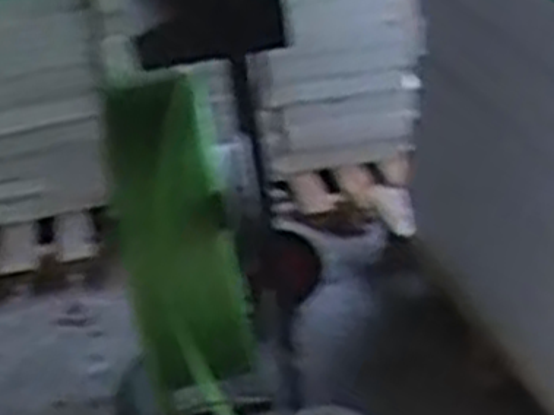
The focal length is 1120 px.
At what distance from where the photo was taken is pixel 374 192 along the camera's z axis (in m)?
2.795

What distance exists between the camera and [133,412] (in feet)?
6.598

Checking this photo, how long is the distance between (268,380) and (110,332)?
0.767m

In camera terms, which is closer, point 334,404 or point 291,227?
point 334,404

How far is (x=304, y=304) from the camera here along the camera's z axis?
7.671 ft

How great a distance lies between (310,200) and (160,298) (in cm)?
122.8

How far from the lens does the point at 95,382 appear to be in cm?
238.4

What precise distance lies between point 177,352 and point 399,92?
4.114ft

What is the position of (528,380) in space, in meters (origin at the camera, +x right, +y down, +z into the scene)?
(0.428, 0.295, 1.895)

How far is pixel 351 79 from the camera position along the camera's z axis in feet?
8.887

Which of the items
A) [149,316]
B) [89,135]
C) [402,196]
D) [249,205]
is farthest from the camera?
[89,135]

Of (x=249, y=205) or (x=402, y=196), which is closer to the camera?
(x=249, y=205)

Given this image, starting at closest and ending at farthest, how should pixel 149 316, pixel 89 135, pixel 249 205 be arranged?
pixel 149 316 → pixel 249 205 → pixel 89 135

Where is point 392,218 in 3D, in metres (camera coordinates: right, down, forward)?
(0.262, 0.025, 2.529)

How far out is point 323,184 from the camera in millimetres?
2830

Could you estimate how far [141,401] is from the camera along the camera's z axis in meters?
2.029

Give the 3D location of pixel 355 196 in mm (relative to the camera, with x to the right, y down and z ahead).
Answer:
(198, -28, 2802)

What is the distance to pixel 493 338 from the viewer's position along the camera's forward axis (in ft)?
6.893

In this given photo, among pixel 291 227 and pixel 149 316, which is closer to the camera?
pixel 149 316

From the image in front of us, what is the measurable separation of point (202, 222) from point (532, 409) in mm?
765

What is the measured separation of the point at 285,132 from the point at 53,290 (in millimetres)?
787

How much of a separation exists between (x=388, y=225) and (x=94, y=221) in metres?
0.722

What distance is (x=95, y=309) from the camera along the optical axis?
2518 millimetres
